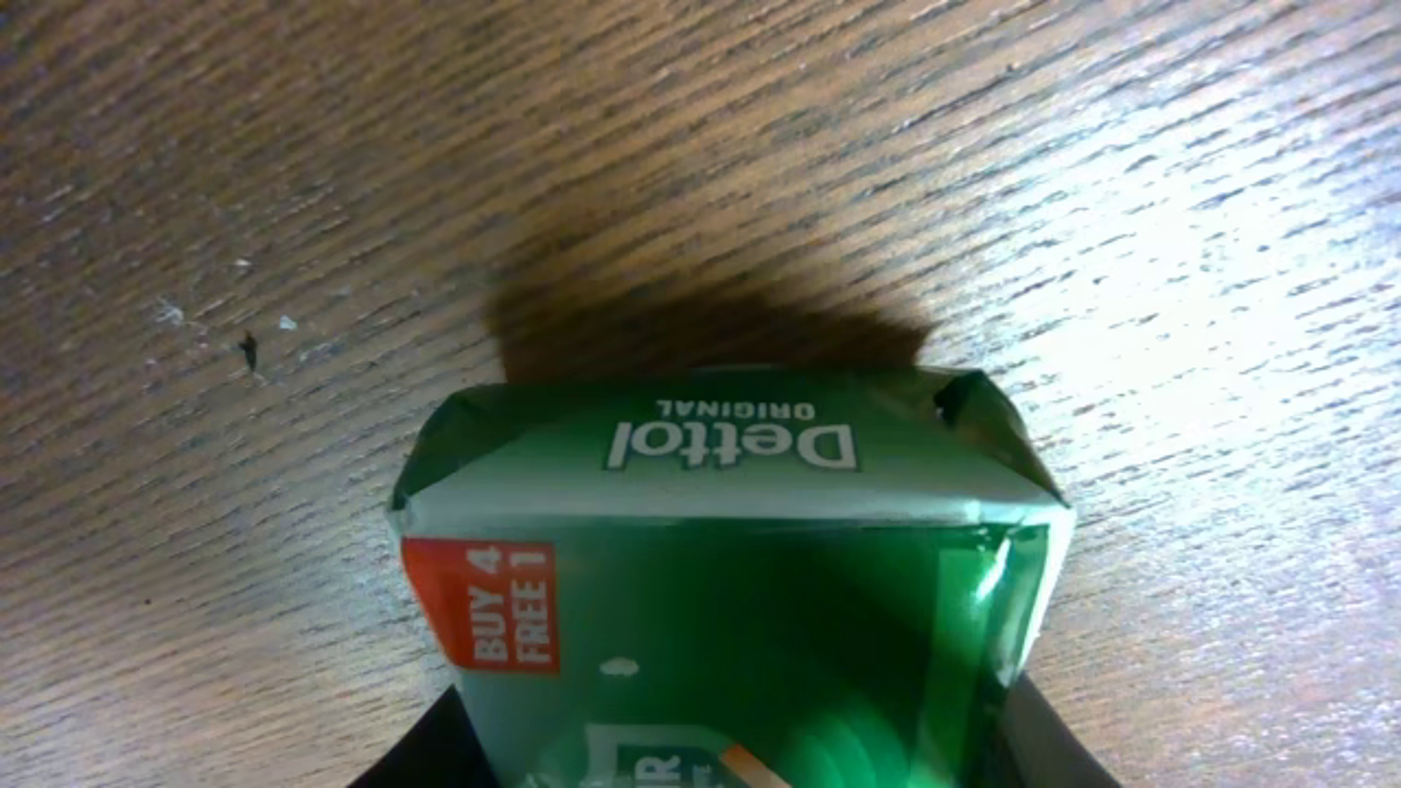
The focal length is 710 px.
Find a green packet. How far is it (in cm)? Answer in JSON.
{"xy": [736, 554], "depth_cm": 5.3}
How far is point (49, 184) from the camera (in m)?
0.067
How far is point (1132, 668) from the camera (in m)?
0.105
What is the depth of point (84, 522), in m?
0.088
